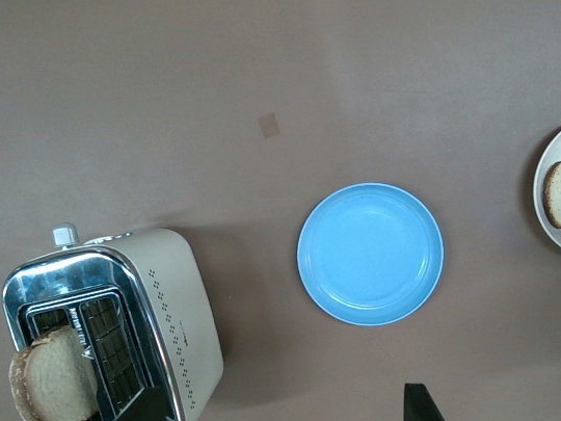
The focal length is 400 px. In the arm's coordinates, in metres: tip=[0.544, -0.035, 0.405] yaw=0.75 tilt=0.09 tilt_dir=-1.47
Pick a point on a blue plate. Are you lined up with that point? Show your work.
Blue plate: at (370, 245)
Going straight down, the gripper lands at: (320, 239)
Offset right in the picture ≈ 0.069 m
Offset up in the picture ≈ -0.010 m
Picture right, in the arm's axes = (cos(yaw), sin(yaw)) = (cos(0.75), sin(0.75)) = (0.732, 0.682)
Picture up, in the arm's axes = (-sin(yaw), cos(yaw)) = (-0.682, 0.732)
Move = offset right × picture right + offset up × picture up = 0.069 × (0.732, 0.682) + (-0.010) × (-0.682, 0.732) = (0.057, 0.040) m
Goal = tip + move = (0.544, -0.035) + (0.057, 0.040) = (0.601, 0.005) m
Distance to move = √(0.057² + 0.040²) = 0.070 m
Lined up (within 0.02 m)? 0.070 ≥ 0.02, so no
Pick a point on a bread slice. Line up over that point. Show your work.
Bread slice: at (52, 378)
Going straight down, the gripper lands at: (320, 239)
Offset right in the picture ≈ -0.262 m
Offset up in the picture ≈ -0.108 m
Picture right, in the arm's axes = (cos(yaw), sin(yaw)) = (cos(0.75), sin(0.75)) = (0.732, 0.682)
Picture up, in the arm's axes = (-sin(yaw), cos(yaw)) = (-0.682, 0.732)
Move = offset right × picture right + offset up × picture up = -0.262 × (0.732, 0.682) + (-0.108) × (-0.682, 0.732) = (-0.118, -0.258) m
Goal = tip + move = (0.544, -0.035) + (-0.118, -0.258) = (0.426, -0.293) m
Distance to move = √((-0.118)² + (-0.258)²) = 0.284 m
Lined up before the move (within 0.02 m)? 0.284 ≥ 0.02, so no
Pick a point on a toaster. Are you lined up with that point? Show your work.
Toaster: at (130, 292)
Going straight down, the gripper lands at: (320, 239)
Offset right in the picture ≈ -0.187 m
Offset up in the picture ≈ -0.026 m
Picture right, in the arm's axes = (cos(yaw), sin(yaw)) = (cos(0.75), sin(0.75)) = (0.732, 0.682)
Picture up, in the arm's axes = (-sin(yaw), cos(yaw)) = (-0.682, 0.732)
Move = offset right × picture right + offset up × picture up = -0.187 × (0.732, 0.682) + (-0.026) × (-0.682, 0.732) = (-0.119, -0.147) m
Goal = tip + move = (0.544, -0.035) + (-0.119, -0.147) = (0.425, -0.182) m
Distance to move = √((-0.119)² + (-0.147)²) = 0.189 m
Lined up (within 0.02 m)? 0.189 ≥ 0.02, so no
